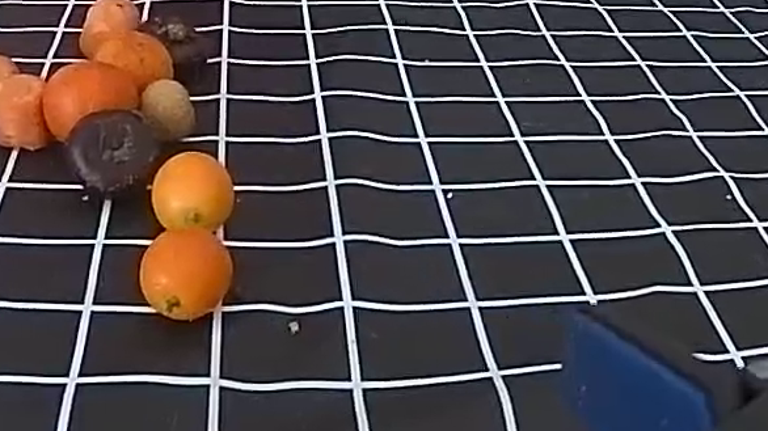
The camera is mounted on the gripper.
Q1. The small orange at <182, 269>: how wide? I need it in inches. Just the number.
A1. 1.2

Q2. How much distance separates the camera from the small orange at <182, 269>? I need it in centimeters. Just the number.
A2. 31.9

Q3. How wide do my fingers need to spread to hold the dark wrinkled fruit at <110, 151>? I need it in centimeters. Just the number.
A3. 3.5

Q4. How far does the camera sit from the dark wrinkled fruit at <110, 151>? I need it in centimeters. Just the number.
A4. 38.5

